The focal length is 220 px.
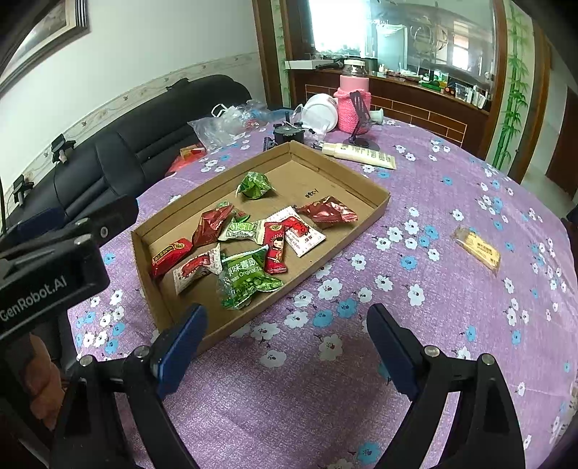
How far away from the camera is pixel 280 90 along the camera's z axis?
55.54 inches

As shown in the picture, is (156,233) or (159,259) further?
(156,233)

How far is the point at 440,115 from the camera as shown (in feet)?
2.41

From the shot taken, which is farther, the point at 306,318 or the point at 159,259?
the point at 159,259

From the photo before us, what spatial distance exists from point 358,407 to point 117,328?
275mm

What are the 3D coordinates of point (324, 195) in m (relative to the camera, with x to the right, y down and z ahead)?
(0.055, -0.069, 0.309)

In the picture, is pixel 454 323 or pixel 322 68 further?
pixel 322 68

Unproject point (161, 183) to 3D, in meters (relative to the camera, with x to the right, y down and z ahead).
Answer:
(-0.252, -0.122, 0.386)

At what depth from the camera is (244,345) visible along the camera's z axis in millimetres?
188

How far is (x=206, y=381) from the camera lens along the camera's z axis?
6.51 inches

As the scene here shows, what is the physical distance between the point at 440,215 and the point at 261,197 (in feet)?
0.90

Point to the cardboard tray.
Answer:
[375,209]

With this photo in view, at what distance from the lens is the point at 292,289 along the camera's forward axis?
22.5 centimetres

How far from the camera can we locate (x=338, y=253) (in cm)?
24.7

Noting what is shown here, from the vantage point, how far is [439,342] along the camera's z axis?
0.556ft

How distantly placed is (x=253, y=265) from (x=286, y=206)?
0.12 metres

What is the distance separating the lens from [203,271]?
0.23m

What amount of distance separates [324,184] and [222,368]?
27.9cm
